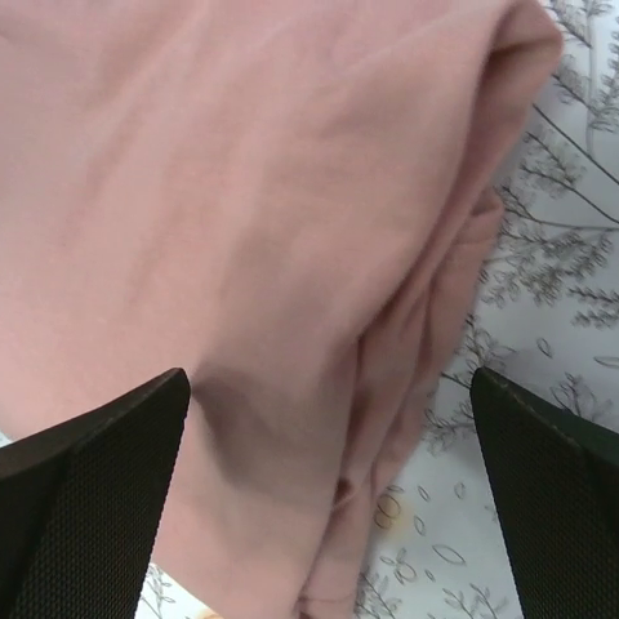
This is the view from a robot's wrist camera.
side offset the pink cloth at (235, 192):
2.8 centimeters to the left
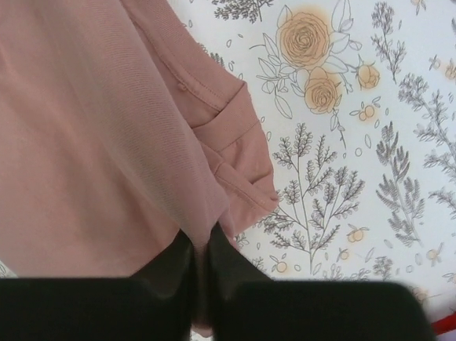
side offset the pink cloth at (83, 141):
7.7 centimeters to the left
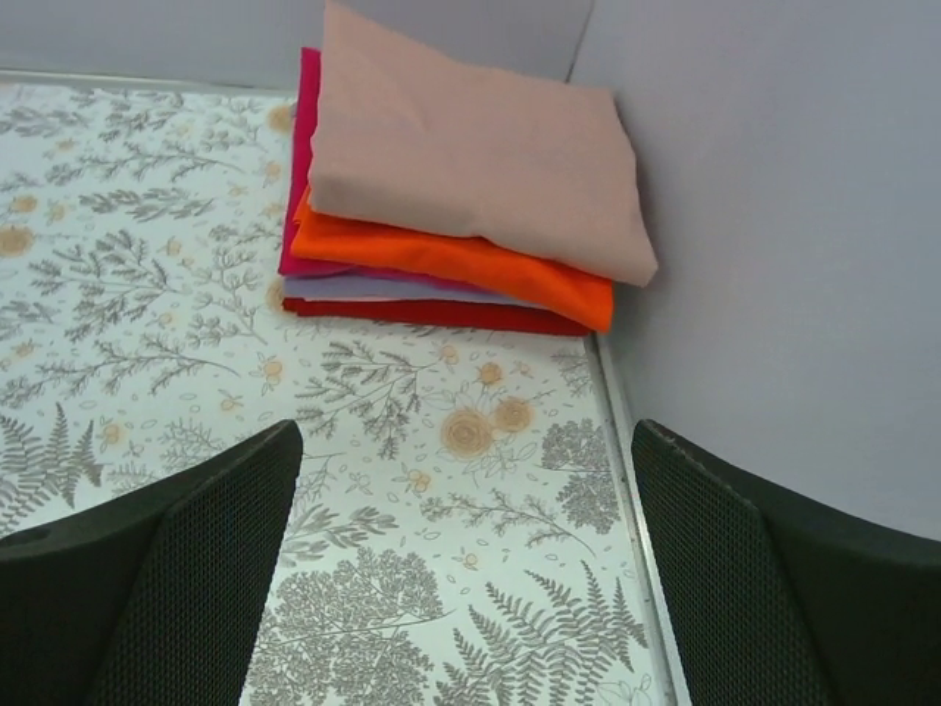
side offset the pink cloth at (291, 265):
12.4 centimeters to the left
